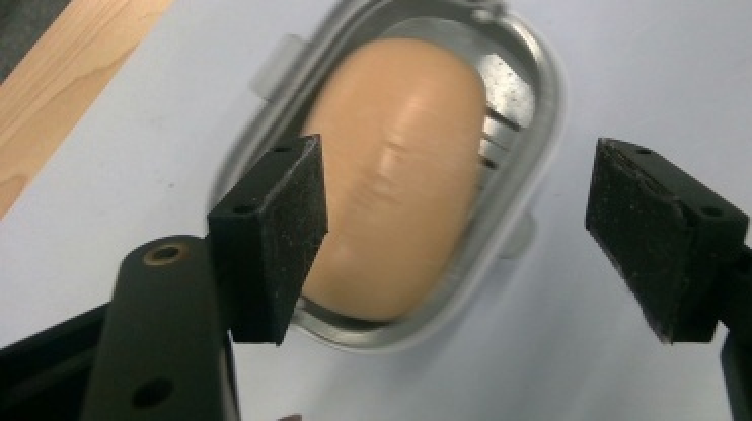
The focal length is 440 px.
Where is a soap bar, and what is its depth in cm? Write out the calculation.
Position in the image: (398, 112)
Endpoints: (373, 320), (403, 39)
Size in the image = √((403 − 373)² + (320 − 39)²) = 283 px
True size ≈ 10.7 cm
Depth = focal length × true size ÷ size in the image = 440 × 10.7 ÷ 283 = 16.6 cm
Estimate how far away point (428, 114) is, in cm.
15.8
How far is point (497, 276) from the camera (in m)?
0.185
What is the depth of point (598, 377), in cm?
17.9
